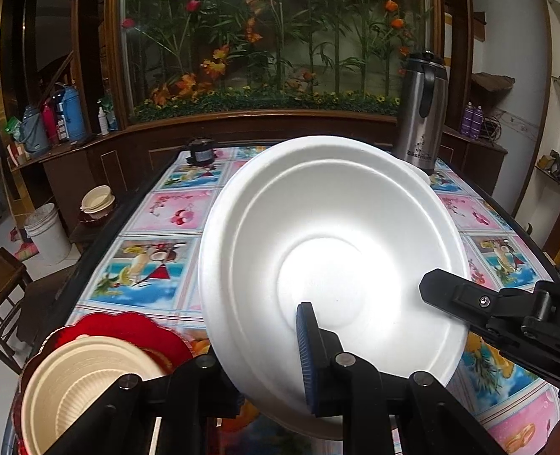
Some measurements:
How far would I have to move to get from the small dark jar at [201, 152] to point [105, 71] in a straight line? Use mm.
1309
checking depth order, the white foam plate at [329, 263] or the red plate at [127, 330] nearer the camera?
white foam plate
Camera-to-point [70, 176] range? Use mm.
1145
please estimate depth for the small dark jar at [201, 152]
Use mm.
577
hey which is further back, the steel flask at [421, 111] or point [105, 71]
point [105, 71]
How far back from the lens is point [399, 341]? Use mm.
118
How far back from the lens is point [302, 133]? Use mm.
1309
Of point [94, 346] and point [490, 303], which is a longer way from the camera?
point [94, 346]
